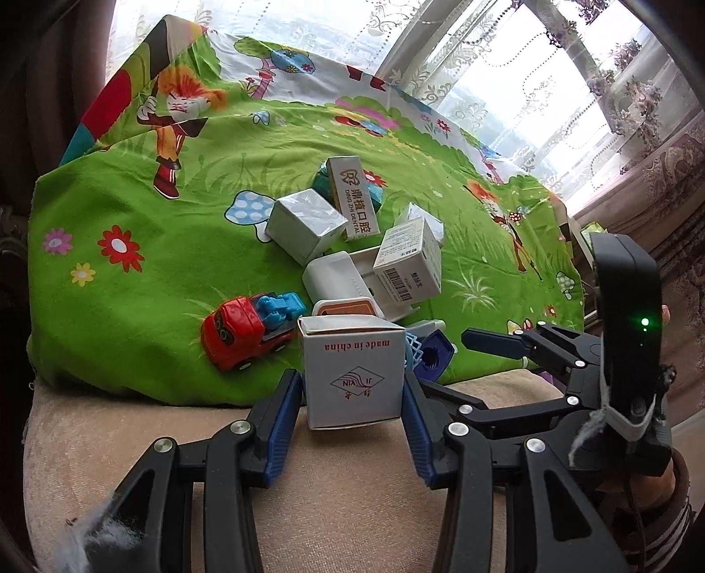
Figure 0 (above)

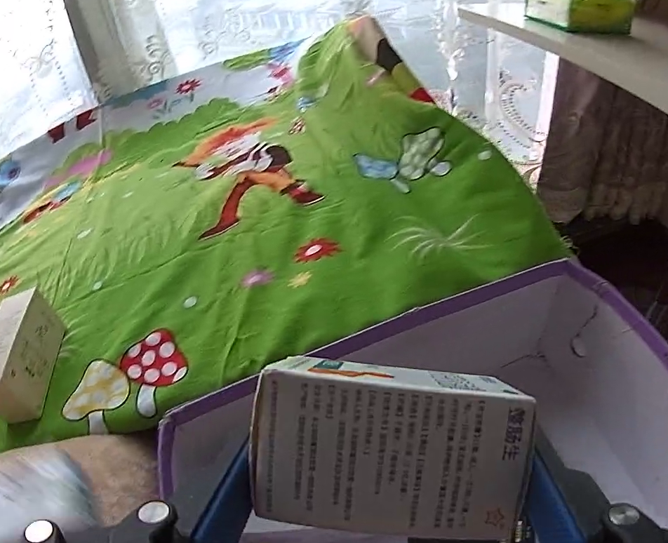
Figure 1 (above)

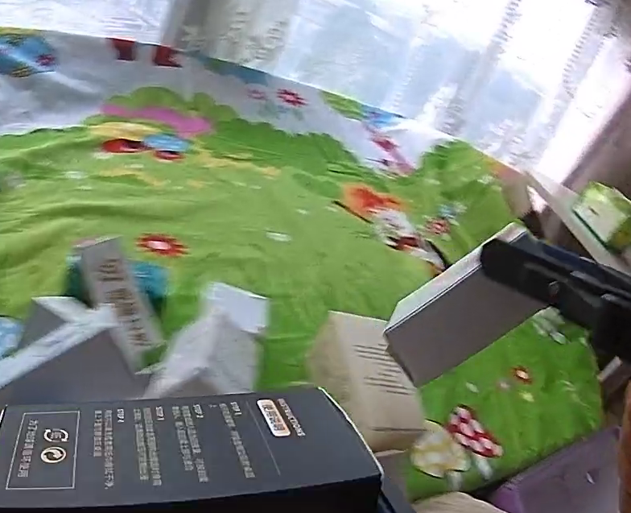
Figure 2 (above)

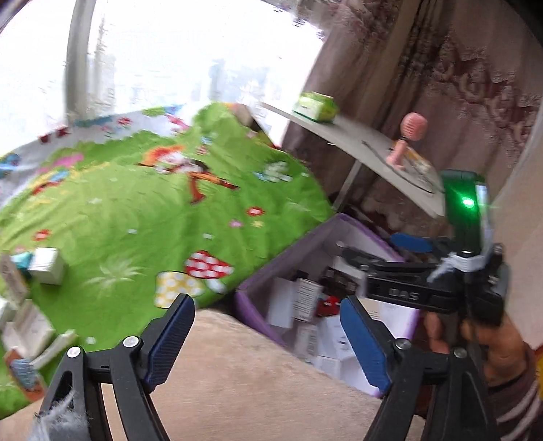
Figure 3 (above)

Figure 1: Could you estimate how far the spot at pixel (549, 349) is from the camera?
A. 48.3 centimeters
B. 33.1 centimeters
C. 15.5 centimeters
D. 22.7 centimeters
B
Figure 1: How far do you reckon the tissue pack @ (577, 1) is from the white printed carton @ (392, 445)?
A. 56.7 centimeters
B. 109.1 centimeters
A
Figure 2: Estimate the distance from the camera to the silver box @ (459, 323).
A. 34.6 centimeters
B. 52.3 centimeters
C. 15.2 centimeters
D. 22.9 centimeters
D
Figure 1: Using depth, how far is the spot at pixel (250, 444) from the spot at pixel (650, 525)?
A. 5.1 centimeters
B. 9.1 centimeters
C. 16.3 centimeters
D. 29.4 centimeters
B
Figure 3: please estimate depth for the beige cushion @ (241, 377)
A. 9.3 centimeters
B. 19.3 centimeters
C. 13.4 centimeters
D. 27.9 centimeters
C
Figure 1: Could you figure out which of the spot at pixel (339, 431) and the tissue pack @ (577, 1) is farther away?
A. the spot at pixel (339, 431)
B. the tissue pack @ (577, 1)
B
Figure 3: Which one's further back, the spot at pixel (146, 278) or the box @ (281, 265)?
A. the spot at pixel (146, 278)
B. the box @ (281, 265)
B
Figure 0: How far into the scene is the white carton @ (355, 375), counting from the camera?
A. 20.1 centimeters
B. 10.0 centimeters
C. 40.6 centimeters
B
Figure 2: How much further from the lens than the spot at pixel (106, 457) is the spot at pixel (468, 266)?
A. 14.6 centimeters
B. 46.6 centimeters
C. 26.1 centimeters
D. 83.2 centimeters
A
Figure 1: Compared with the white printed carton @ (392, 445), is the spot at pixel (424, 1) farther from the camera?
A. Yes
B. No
A
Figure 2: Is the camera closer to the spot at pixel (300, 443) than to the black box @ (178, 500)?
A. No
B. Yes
A
